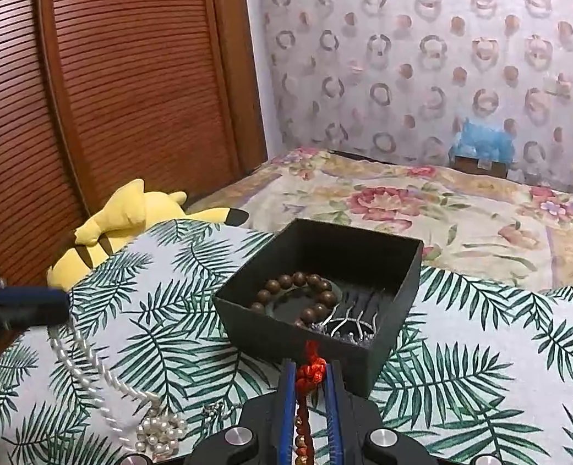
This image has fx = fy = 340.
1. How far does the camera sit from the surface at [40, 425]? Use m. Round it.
Roughly 0.22 meters from the viewpoint.
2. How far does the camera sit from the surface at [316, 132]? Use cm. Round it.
Roughly 229 centimeters.
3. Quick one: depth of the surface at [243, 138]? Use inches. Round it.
59 inches.
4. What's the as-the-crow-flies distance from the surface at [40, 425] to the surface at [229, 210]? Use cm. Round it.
My estimate is 70 centimeters.
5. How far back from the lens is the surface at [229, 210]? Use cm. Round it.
Its depth is about 88 centimeters.
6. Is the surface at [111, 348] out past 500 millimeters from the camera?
no
